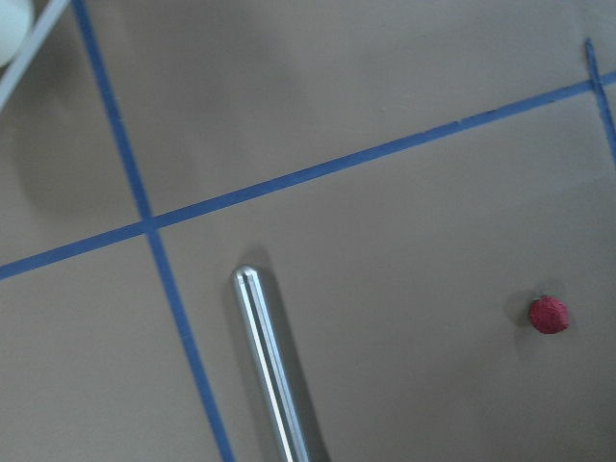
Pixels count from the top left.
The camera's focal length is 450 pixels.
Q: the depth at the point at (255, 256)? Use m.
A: About 0.358 metres
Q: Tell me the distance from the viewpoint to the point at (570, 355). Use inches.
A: About 15.4 inches
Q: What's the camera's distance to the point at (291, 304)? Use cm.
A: About 36.2 centimetres
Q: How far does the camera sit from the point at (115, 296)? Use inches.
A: About 13.6 inches
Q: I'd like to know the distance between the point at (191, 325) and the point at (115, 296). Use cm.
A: About 6.1 centimetres
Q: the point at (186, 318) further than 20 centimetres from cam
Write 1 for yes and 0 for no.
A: 1
